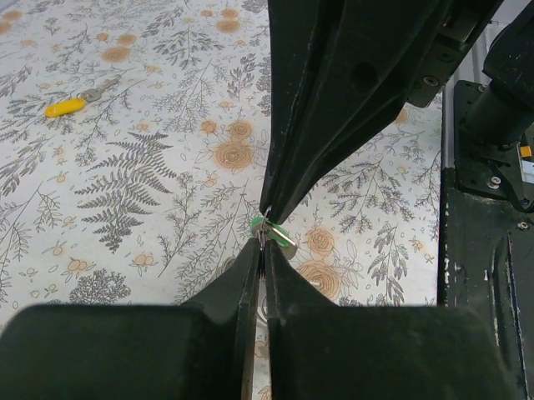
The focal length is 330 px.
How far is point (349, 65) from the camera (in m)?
0.092
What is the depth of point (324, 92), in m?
0.102
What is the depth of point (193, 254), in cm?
30.4
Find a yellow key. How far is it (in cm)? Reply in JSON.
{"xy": [65, 107], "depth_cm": 39.7}
